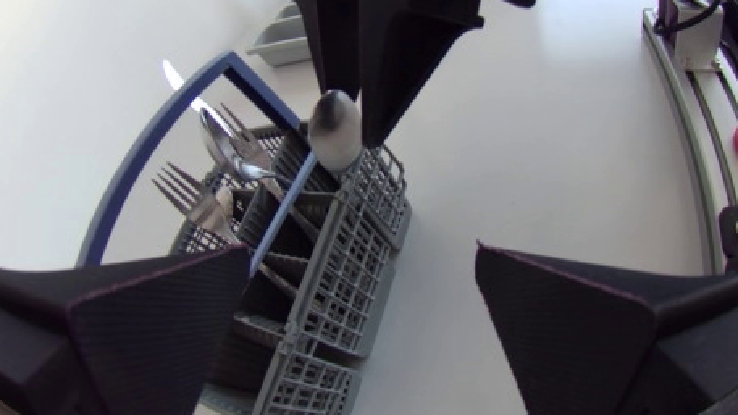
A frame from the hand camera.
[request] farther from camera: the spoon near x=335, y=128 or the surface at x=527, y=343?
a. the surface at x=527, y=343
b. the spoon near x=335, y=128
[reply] b.
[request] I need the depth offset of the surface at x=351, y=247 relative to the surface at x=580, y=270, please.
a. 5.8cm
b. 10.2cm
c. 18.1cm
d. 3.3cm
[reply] c.
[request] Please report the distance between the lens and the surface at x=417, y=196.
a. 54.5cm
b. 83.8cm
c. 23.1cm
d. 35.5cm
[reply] d.
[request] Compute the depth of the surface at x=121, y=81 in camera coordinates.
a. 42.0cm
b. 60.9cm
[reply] b.
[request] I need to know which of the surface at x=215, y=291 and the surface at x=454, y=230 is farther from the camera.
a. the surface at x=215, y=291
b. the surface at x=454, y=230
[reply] b.
